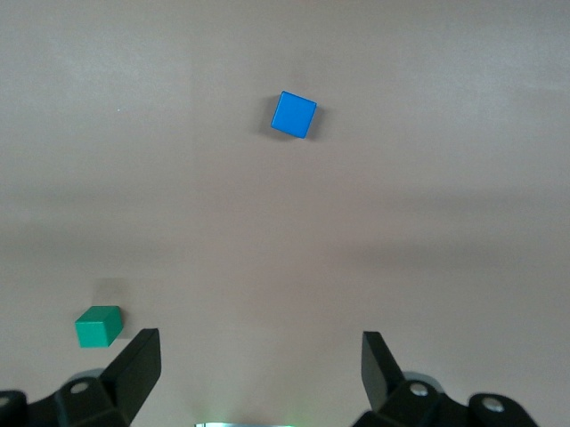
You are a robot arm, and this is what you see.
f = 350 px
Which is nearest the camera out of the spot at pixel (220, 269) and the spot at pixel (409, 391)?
spot at pixel (409, 391)

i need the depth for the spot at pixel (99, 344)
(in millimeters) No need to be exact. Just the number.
567

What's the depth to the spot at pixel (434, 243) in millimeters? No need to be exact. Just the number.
564

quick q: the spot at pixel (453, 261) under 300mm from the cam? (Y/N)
N

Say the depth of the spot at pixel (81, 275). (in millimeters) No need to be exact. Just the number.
584

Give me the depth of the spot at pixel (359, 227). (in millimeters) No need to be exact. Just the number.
557

